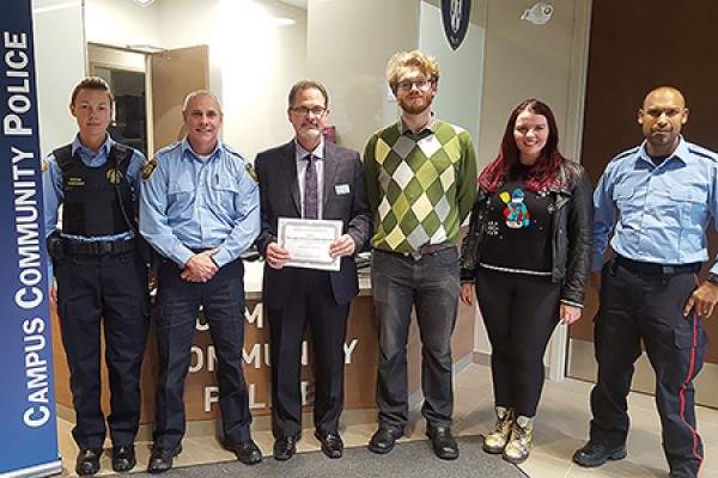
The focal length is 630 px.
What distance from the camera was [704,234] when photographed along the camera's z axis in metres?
2.48

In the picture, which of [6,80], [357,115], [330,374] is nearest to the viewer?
[6,80]

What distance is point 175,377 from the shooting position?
2537 millimetres

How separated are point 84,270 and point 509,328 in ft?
5.68

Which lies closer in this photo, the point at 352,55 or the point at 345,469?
the point at 345,469

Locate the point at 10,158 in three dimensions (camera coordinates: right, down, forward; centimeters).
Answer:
(-127, -29, 229)

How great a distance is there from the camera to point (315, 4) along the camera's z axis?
138 inches

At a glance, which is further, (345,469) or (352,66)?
(352,66)

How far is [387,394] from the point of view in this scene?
2.79 meters

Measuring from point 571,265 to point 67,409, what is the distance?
2438 mm

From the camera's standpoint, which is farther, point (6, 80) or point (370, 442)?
point (370, 442)

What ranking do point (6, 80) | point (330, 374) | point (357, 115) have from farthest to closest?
point (357, 115) → point (330, 374) → point (6, 80)

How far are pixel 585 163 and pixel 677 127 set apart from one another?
1.23m

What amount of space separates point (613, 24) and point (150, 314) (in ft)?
9.39

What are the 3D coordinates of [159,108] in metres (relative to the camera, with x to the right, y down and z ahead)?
(-1.73, -1.14, 5.46)

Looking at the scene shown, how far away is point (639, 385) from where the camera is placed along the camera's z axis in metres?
3.64

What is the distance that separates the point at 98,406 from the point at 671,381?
90.8 inches

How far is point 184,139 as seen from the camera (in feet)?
8.13

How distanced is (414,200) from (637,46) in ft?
5.87

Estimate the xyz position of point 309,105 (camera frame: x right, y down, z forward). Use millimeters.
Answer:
(-196, -526, 2473)

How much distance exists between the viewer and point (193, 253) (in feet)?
7.91

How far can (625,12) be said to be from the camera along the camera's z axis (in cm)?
343

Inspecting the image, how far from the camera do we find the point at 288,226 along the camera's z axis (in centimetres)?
250
